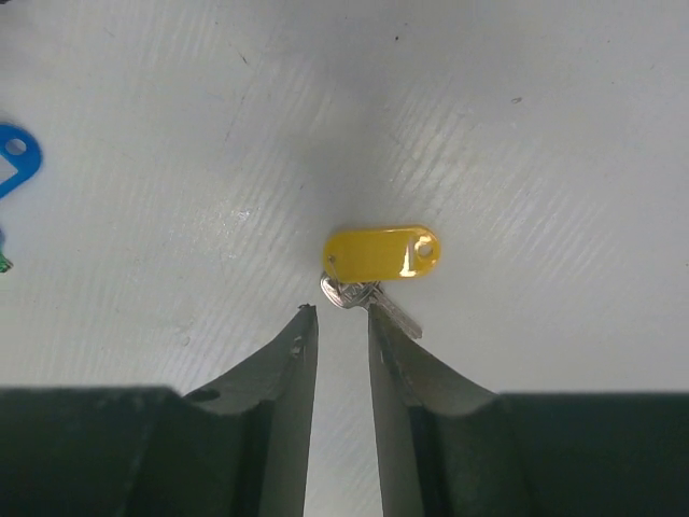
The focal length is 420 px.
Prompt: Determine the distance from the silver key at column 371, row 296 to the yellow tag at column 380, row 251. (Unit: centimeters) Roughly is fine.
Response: 2

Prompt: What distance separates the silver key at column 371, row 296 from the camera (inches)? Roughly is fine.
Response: 7

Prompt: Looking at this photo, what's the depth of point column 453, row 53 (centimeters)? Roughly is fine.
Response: 15

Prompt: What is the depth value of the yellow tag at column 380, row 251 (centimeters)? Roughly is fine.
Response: 17

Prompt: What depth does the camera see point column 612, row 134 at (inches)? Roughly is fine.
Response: 6

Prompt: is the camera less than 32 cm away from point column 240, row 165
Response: yes

